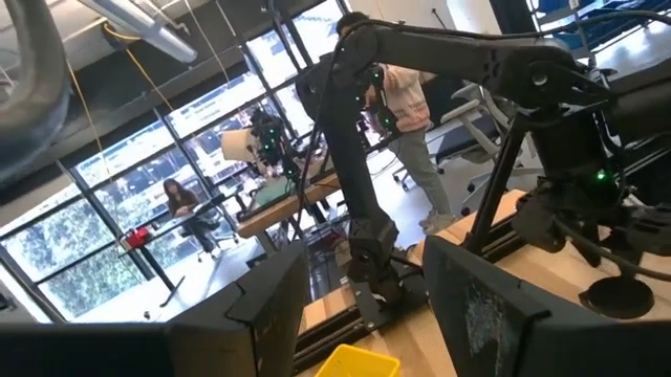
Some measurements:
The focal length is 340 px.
What forward distance along the gripper's axis separates the fingertips from the black round disc? I need it in centimeters. 15.0
Does the end effector need a leftward or rightward shift to align with the black round disc? right
what's the forward distance to the yellow basket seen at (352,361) from the fingertips along the gripper's pointing direction
I need it in centimeters. 26.4
